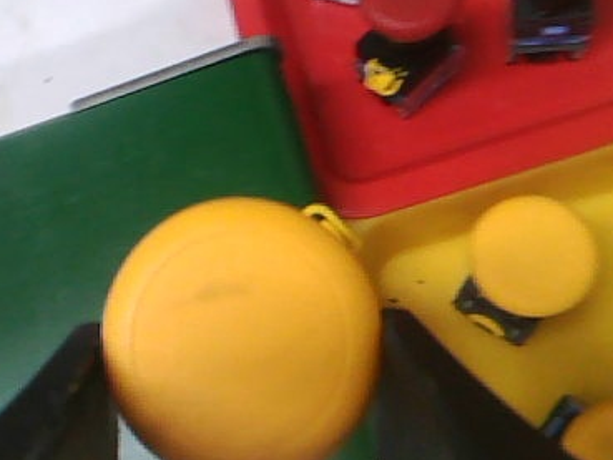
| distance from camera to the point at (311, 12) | 37.1 cm. |
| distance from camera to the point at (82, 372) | 9.5 cm. |
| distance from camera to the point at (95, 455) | 9.7 cm. |
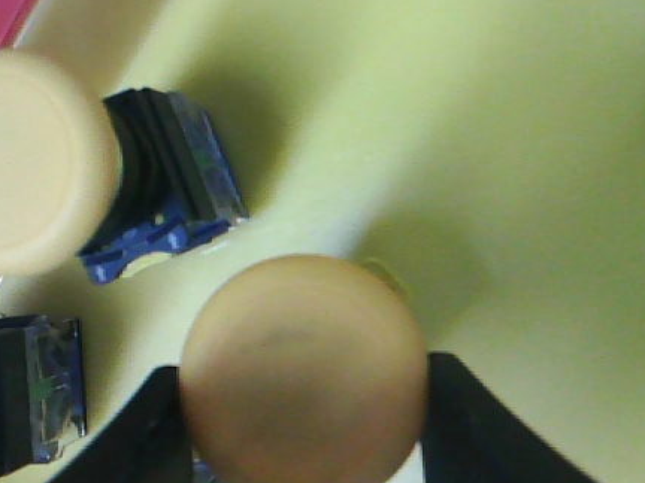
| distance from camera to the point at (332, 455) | 10.3 cm. |
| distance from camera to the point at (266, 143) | 19.2 cm. |
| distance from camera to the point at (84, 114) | 12.0 cm. |
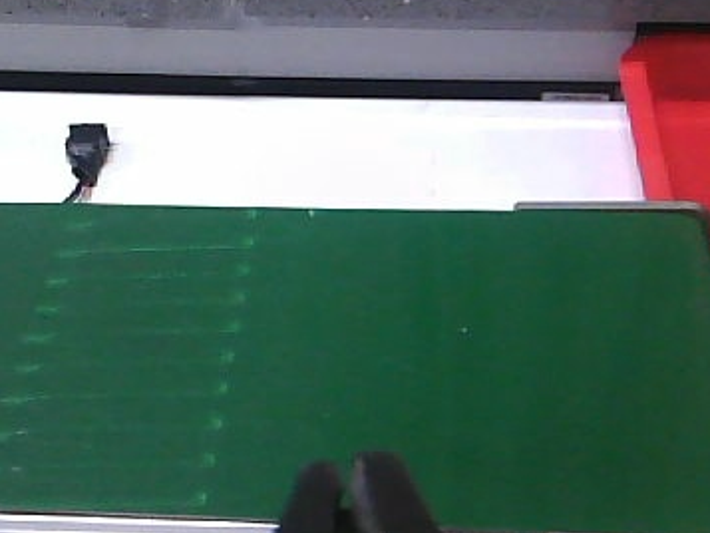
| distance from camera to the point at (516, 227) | 39.7 cm. |
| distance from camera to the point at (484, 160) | 53.7 cm. |
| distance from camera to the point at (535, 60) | 56.3 cm. |
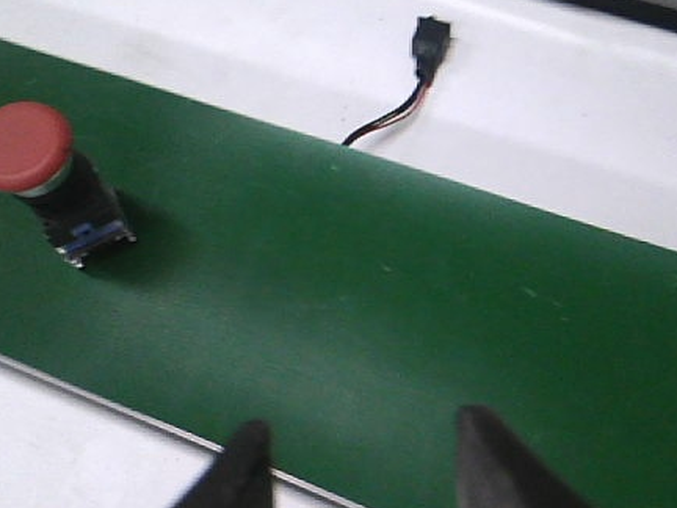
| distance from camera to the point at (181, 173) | 36.0 cm. |
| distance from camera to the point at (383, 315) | 32.4 cm. |
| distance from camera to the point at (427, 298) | 32.6 cm. |
